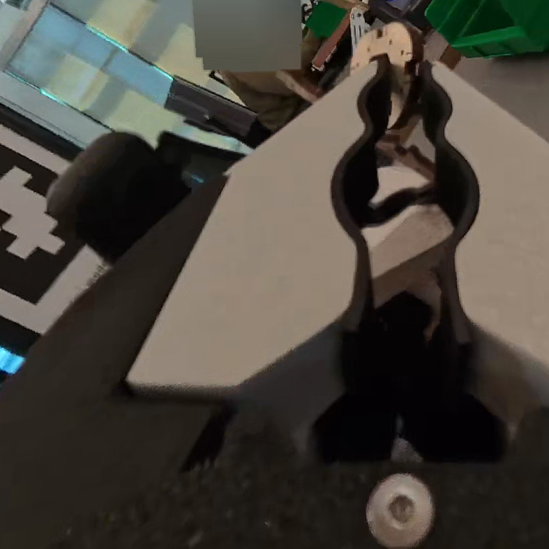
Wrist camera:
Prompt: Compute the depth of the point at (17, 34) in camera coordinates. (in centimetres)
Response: 516.4cm.

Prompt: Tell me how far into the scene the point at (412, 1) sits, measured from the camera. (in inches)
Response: 34.0in.

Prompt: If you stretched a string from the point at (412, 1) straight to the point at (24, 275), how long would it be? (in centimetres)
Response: 68.1cm.

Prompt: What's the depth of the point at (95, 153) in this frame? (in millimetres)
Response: 251mm.

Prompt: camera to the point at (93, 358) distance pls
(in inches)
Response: 3.1in.

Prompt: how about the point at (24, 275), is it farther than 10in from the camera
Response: Yes.

